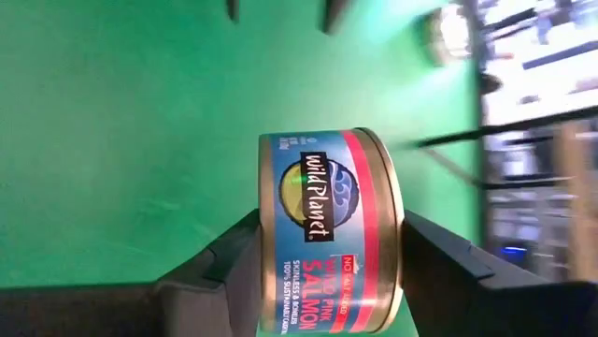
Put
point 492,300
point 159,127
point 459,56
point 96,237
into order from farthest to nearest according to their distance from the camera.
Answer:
point 459,56
point 159,127
point 96,237
point 492,300

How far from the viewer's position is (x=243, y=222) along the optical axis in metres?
0.089

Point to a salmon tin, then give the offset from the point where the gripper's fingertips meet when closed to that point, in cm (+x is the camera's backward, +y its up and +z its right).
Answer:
(332, 235), offset (2.1, 0.0, -0.3)

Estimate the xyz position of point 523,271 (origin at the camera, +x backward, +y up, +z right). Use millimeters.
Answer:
(-62, -21, 45)

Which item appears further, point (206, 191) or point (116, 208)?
point (206, 191)

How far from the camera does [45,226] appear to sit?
0.123 metres

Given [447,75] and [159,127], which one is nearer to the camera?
[159,127]

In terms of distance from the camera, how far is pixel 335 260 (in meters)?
0.087

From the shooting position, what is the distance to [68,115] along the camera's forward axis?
0.132 metres

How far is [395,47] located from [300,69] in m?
0.176

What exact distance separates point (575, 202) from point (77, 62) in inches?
14.41

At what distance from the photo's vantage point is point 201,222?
0.168m

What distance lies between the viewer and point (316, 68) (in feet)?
0.830

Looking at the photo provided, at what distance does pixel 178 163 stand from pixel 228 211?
4.0cm

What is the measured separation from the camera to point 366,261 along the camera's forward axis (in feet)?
0.291

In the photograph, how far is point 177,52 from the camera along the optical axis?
17.1 cm

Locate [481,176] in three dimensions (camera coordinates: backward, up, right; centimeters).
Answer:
(-51.2, -1.1, 29.8)

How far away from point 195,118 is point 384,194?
12.5 cm
